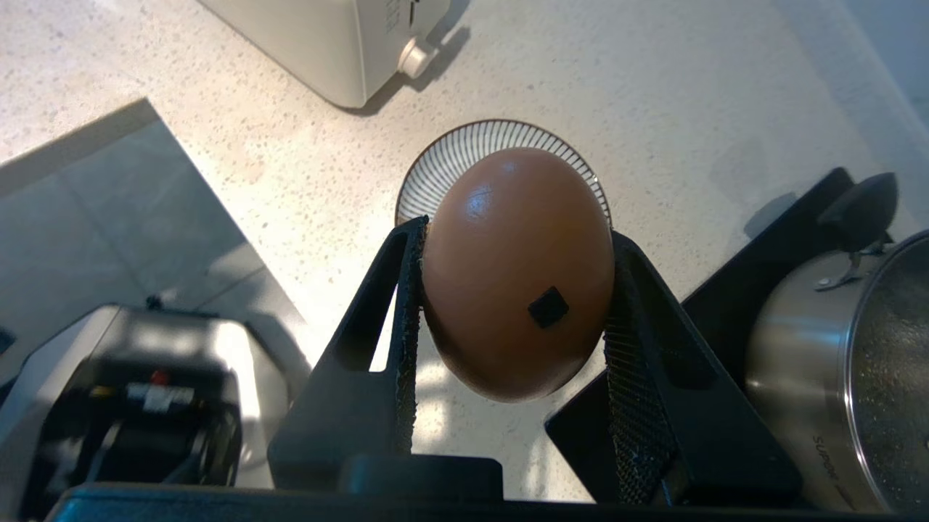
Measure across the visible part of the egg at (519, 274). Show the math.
Actual span ≈ 4.4 cm
Edge pixels: (423, 281), (614, 268)
Span in pixels = √((614 - 423)² + (281 - 268)²) = 191 px
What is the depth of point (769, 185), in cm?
47.2
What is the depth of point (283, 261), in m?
0.348
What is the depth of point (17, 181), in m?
0.309
